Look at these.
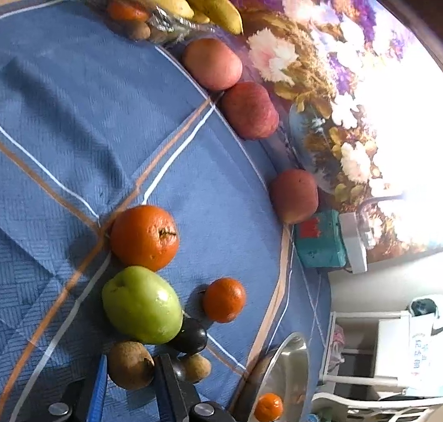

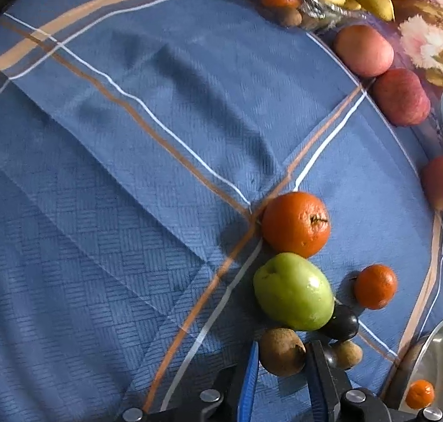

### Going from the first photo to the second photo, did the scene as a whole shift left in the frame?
no

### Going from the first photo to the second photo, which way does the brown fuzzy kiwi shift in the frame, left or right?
right

